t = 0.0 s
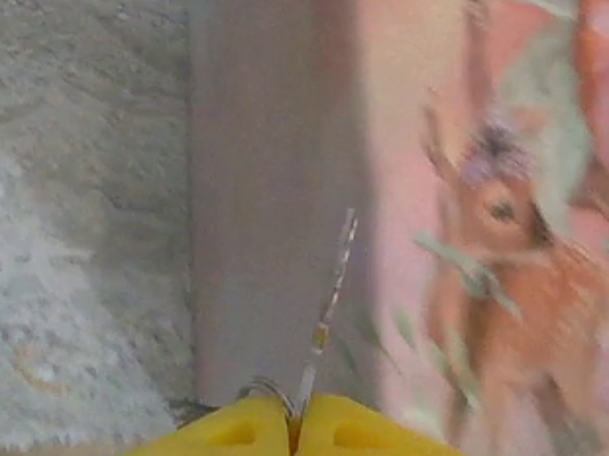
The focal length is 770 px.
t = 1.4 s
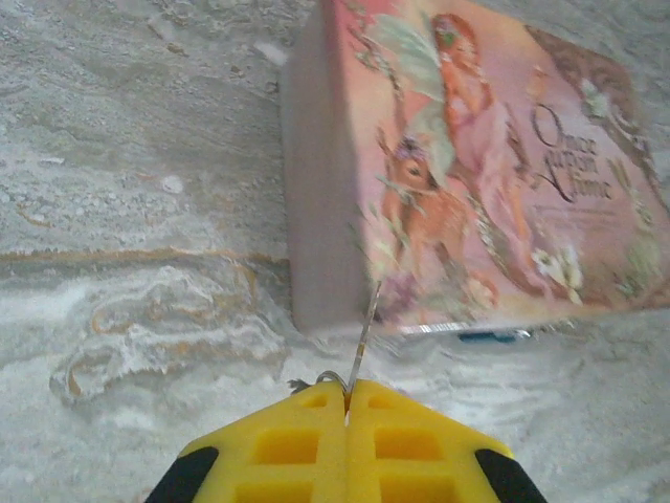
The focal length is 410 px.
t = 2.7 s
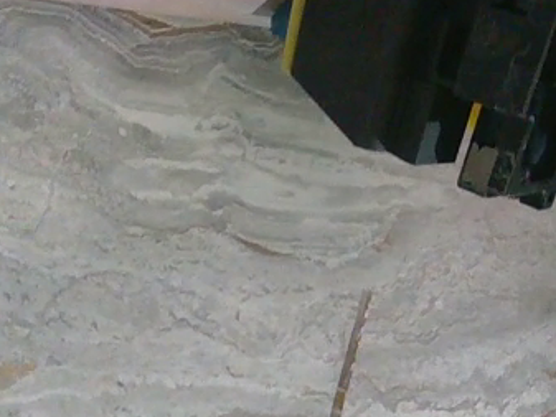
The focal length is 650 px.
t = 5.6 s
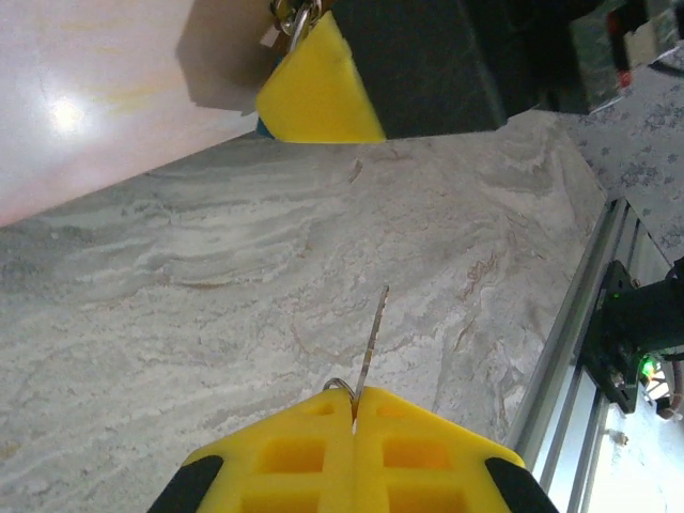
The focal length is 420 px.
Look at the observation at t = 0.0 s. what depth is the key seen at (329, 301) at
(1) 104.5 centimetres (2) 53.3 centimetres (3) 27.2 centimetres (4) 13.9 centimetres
(4) 13.9 centimetres
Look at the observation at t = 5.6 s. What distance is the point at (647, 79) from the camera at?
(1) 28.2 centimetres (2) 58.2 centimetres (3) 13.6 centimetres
(2) 58.2 centimetres
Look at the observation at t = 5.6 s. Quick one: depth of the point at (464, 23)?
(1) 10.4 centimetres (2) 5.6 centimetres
(1) 10.4 centimetres
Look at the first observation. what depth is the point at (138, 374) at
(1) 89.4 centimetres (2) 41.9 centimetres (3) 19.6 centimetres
(3) 19.6 centimetres
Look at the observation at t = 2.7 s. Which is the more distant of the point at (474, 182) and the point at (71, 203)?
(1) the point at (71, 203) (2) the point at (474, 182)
(1) the point at (71, 203)
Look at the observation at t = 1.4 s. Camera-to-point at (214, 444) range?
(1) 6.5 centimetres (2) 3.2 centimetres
(1) 6.5 centimetres
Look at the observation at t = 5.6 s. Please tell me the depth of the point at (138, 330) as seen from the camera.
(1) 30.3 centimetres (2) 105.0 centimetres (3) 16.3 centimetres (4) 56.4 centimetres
(3) 16.3 centimetres
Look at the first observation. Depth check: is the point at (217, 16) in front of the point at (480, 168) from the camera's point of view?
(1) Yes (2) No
(2) No
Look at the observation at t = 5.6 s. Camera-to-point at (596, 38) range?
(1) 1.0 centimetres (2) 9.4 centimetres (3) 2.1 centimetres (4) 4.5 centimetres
(2) 9.4 centimetres
